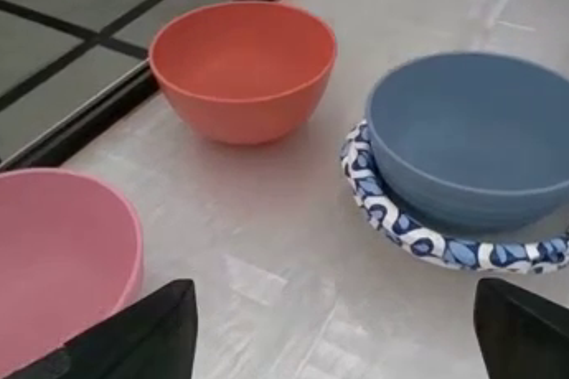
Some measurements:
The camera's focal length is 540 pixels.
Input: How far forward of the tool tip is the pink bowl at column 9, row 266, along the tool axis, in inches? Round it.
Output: 8 inches
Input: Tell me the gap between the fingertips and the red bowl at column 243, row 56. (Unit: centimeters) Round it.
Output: 42 centimeters
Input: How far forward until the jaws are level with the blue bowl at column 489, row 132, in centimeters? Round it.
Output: 32 centimeters
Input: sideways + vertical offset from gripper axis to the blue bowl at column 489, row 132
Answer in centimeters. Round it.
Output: 15 centimeters right; 3 centimeters down
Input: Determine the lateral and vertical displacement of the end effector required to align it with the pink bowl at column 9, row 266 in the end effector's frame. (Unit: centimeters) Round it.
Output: 19 centimeters left; 9 centimeters down
